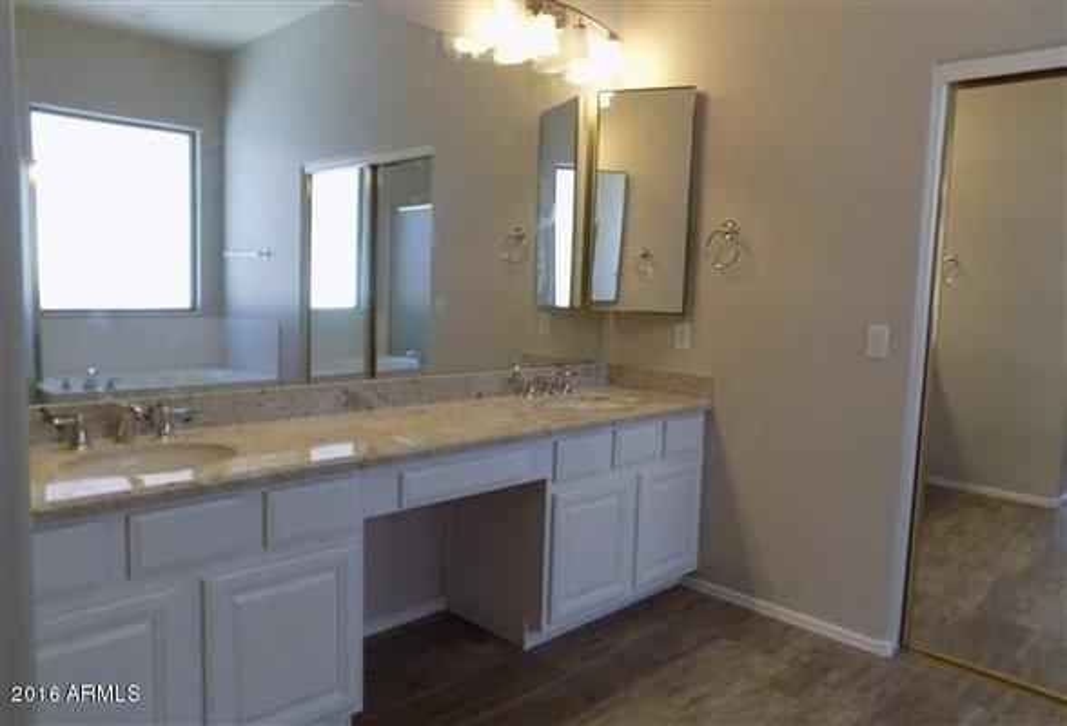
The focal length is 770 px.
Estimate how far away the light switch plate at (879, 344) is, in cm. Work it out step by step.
Edges: (878, 324), (877, 360)
True span ≈ 12.8 cm
Span in the image = √((878 − 877)² + (360 − 324)²) = 36 px
Distance = focal length × true span ÷ span in the image = 770 × 12.8 ÷ 36 = 273.8 cm
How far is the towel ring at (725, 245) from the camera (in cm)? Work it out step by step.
Edges: (724, 220), (724, 270)
True span ≈ 20.7 cm
Span in the image = 270 − 220 = 50 px
Distance = focal length × true span ÷ span in the image = 770 × 20.7 ÷ 50 = 318.8 cm
